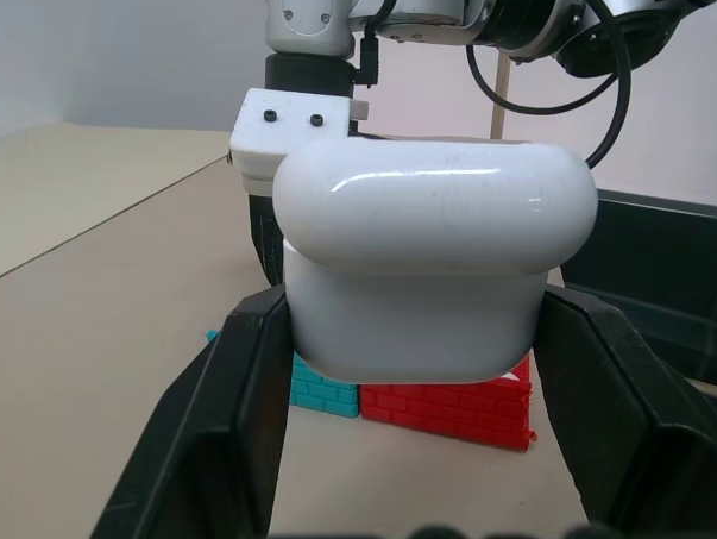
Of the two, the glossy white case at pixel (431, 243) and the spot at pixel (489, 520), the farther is the spot at pixel (489, 520).
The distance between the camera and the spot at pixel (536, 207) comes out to 0.068 m.
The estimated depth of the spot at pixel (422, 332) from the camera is 0.088 m.
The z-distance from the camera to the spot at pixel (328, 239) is 0.070 m.
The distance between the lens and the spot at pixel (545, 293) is 0.090 m.
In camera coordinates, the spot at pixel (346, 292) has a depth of 0.084 m.
